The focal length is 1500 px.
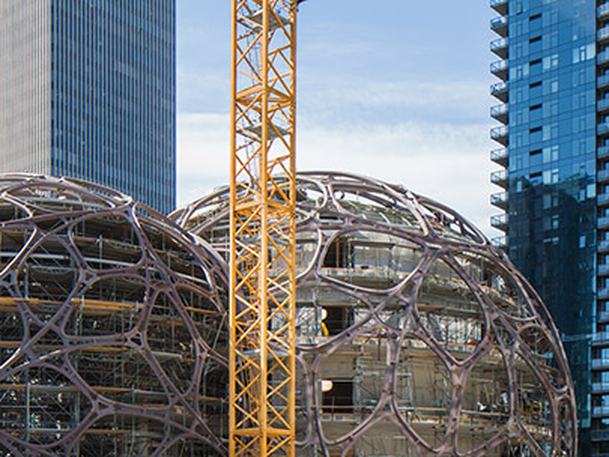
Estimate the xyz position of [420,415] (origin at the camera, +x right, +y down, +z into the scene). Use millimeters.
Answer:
(5009, 8094, 65087)

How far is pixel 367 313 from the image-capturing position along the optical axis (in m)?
64.1

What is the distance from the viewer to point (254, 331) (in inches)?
2383

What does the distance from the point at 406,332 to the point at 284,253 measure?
6.56 m

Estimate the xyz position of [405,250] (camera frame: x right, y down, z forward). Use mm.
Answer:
(4652, 1004, 69316)

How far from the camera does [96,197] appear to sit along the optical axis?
65619mm

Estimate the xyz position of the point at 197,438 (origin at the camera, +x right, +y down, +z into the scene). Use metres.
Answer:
(-4.55, 8.95, 64.30)

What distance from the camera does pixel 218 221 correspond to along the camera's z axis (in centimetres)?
7317

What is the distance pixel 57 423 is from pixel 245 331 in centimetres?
963

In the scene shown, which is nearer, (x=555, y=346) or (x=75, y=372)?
(x=75, y=372)

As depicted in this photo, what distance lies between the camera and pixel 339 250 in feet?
221

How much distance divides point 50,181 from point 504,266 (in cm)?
2190

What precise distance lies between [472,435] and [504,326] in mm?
5153

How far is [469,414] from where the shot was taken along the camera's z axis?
66.9 m

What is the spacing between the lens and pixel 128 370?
220 feet

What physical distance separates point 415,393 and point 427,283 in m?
5.10

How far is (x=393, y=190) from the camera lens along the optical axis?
233 feet

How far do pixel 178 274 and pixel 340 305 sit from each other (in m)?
7.31

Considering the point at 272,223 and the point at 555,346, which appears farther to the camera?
the point at 555,346

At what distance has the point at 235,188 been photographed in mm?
59627
